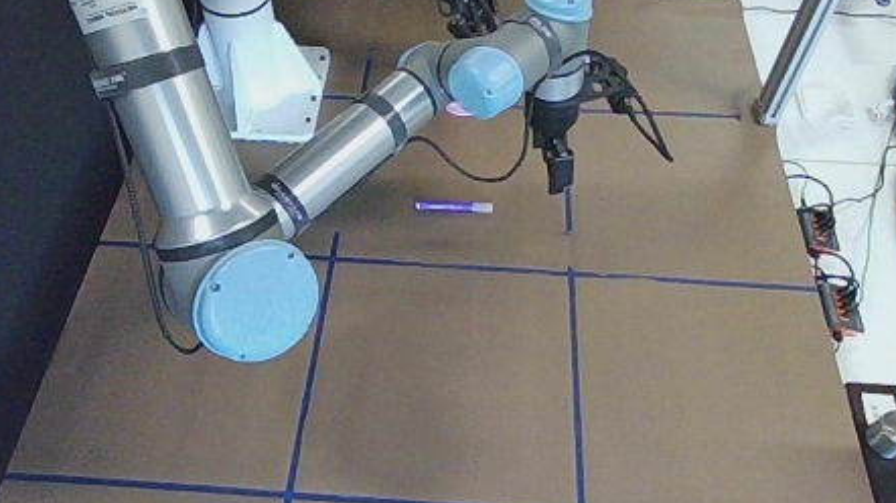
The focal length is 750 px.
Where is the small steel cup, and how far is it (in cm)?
(892, 433), 108.4 cm
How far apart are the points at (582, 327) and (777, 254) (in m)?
0.373
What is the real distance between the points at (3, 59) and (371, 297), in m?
0.646
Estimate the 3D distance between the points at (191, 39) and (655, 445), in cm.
80.4
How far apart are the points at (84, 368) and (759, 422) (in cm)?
100.4
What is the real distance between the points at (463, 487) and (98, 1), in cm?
73.5
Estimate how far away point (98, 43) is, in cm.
60.7
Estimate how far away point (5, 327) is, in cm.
118.6
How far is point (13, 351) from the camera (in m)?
1.226
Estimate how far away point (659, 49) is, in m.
1.575
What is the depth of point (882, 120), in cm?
159.3
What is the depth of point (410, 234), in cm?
128.6
